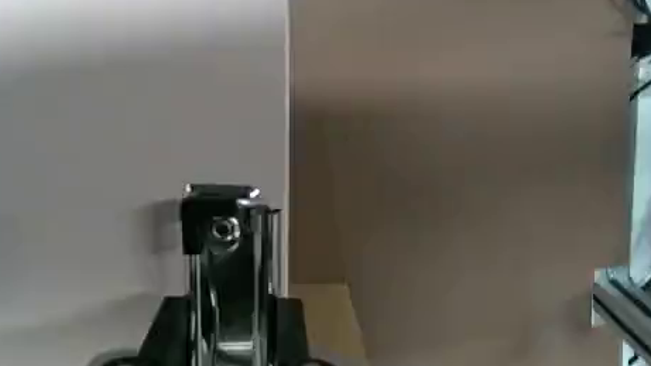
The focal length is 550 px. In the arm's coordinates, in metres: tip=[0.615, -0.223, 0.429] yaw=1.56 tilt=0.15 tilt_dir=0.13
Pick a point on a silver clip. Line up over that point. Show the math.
Silver clip: at (225, 290)
Spot straight below the gripper: (234, 326)
Error right in the picture ≈ -0.002 m
Error up in the picture ≈ 0.016 m
Picture right, in the arm's axes = (cos(yaw), sin(yaw)) = (cos(1.56), sin(1.56)) = (0.011, 1.000)
Picture up, in the arm's axes = (-sin(yaw), cos(yaw)) = (-1.000, 0.011)
Move = error right × picture right + error up × picture up = -0.002 × (0.011, 1.000) + 0.016 × (-1.000, 0.011) = (-0.016, -0.002) m
New position = tip + move = (0.615, -0.223) + (-0.016, -0.002) = (0.599, -0.225) m
Distance to move = √((-0.016)² + (-0.002)²) = 0.016 m
Lined up already (within 0.02 m)? 0.016 < 0.02, so yes
